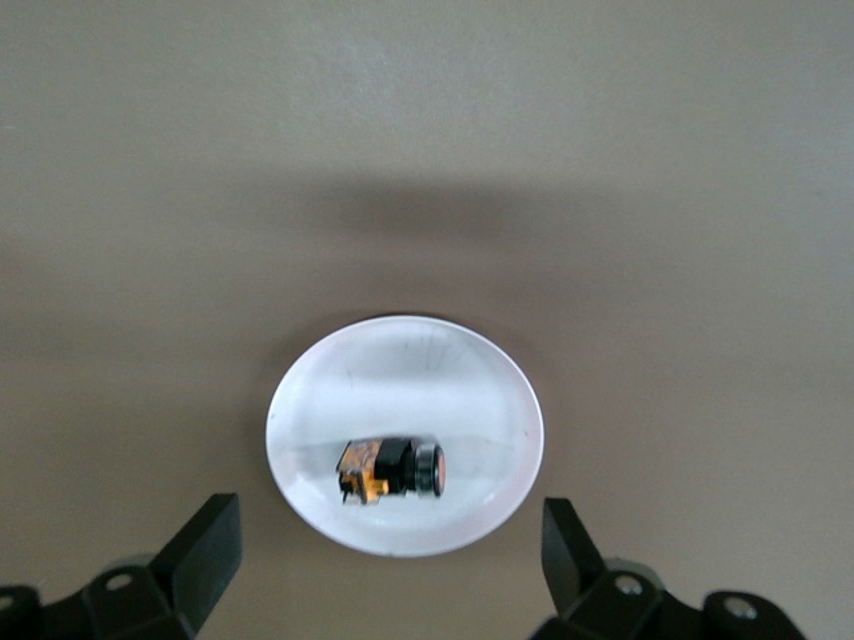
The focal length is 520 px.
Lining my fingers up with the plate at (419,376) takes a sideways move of 0.5cm to the right.
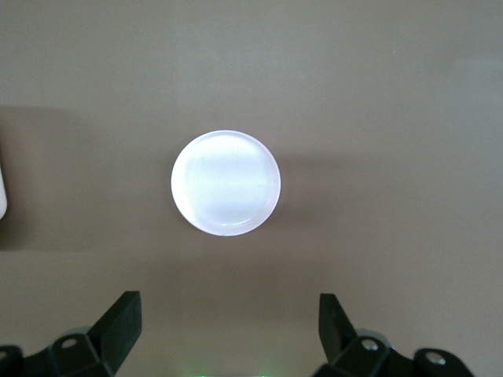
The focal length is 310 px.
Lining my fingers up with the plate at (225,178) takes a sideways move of 3.4cm to the left.
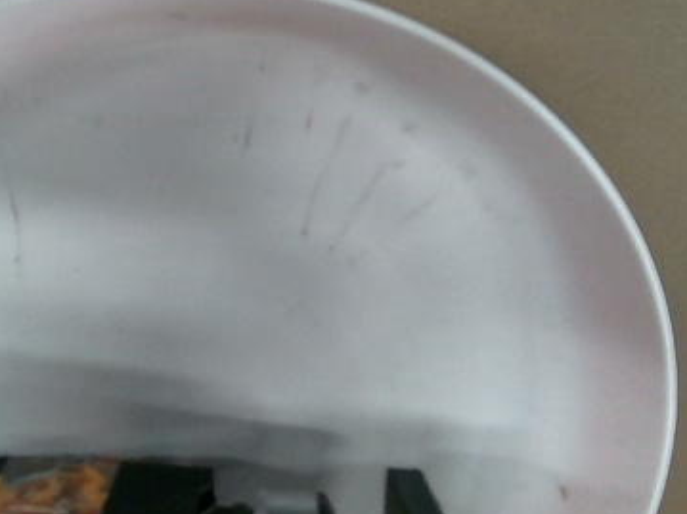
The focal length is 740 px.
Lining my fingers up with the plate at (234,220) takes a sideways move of 0.9cm to the right.
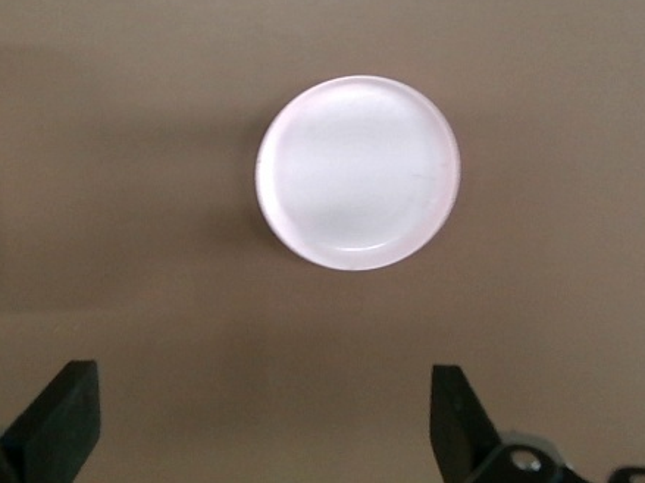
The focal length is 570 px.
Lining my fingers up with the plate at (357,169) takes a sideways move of 6.1cm to the right.
